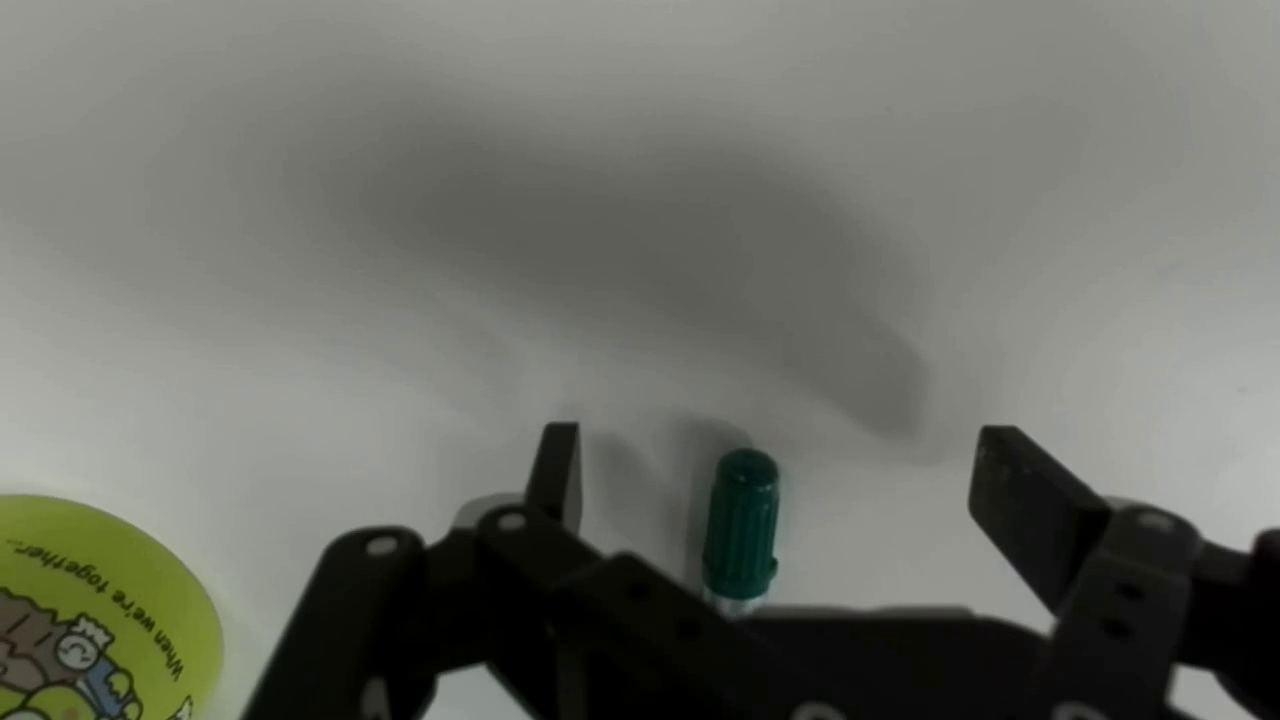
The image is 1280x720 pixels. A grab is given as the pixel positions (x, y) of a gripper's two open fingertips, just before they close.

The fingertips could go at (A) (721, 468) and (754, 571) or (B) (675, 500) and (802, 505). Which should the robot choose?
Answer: B

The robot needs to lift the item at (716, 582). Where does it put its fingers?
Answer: [[655, 520], [818, 510]]

